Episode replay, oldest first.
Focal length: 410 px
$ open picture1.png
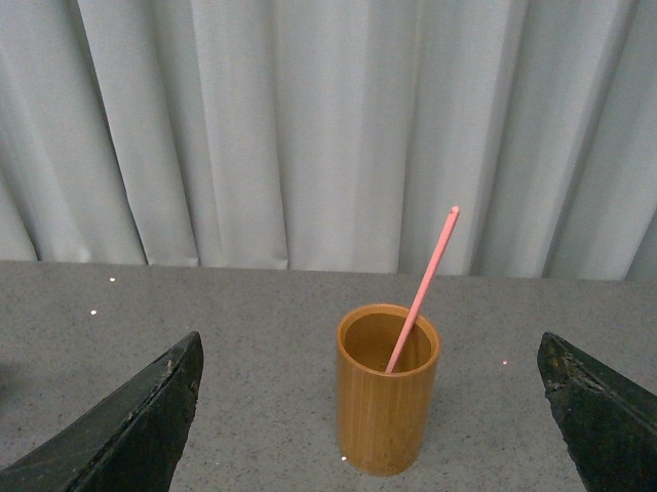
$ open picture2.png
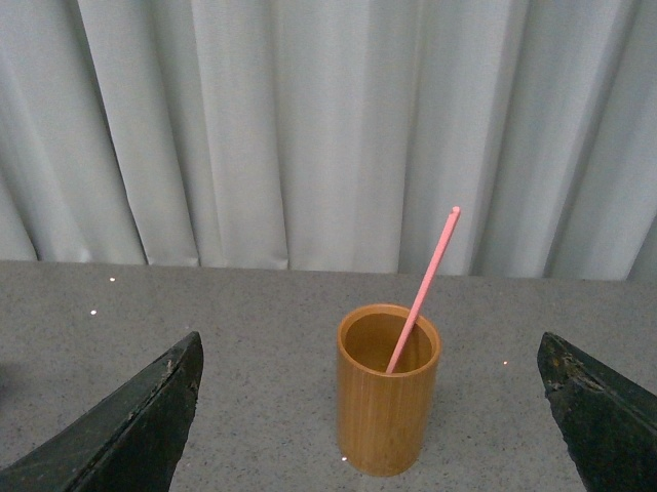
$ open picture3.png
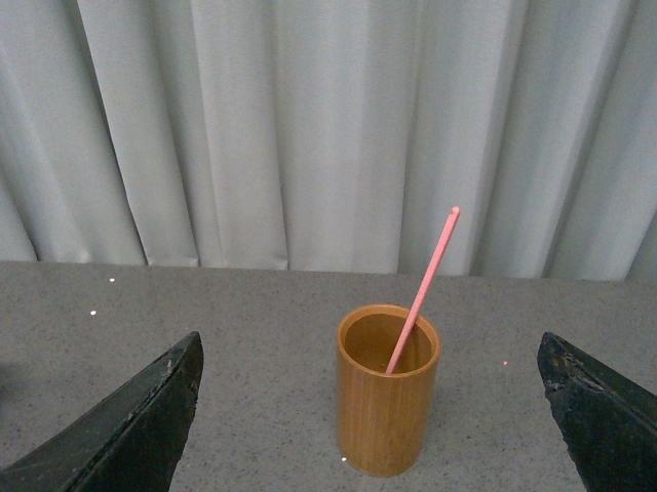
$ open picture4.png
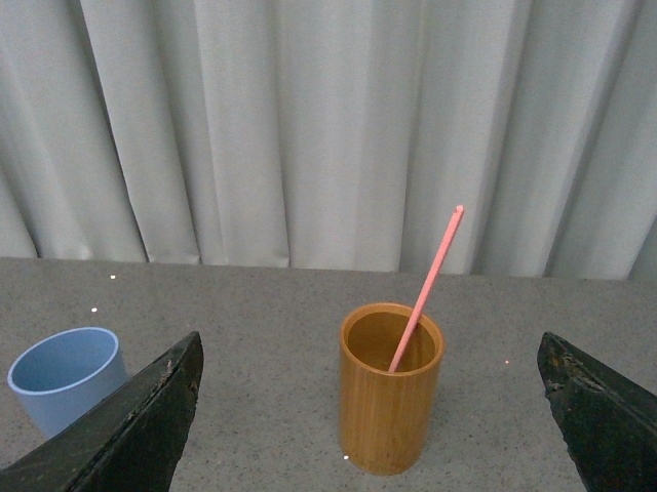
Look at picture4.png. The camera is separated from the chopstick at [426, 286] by 0.329 metres.
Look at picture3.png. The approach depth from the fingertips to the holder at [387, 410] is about 0.132 metres.
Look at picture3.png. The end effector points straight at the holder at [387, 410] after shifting 0.036 metres right and 0.191 metres down.
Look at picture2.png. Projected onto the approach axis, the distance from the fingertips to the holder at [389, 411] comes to 0.132 metres.
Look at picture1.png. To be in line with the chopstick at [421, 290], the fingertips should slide 0.066 metres right.
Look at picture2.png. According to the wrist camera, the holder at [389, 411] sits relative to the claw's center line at 0.192 metres down.
